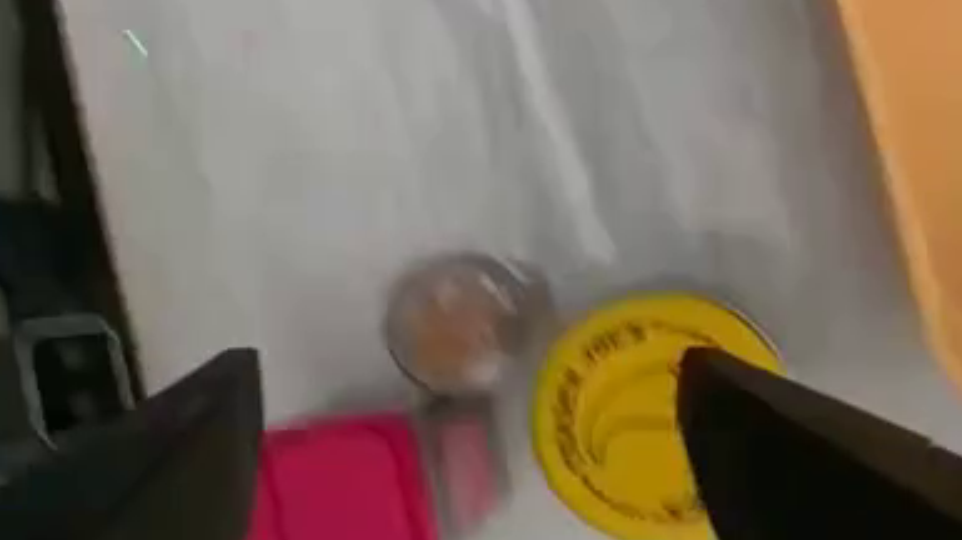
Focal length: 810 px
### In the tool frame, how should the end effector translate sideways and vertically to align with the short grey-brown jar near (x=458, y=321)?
Shift 0.4 cm right and 4.1 cm down.

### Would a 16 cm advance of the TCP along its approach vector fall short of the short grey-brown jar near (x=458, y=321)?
No.

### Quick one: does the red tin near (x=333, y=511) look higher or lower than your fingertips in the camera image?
In the camera image, the red tin near (x=333, y=511) appears lower than the fingertips.

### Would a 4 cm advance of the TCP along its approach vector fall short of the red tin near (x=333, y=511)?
Yes.

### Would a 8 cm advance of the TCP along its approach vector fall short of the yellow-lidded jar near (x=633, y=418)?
No.

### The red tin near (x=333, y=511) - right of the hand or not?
No.

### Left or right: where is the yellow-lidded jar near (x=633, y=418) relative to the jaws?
I'd say right.

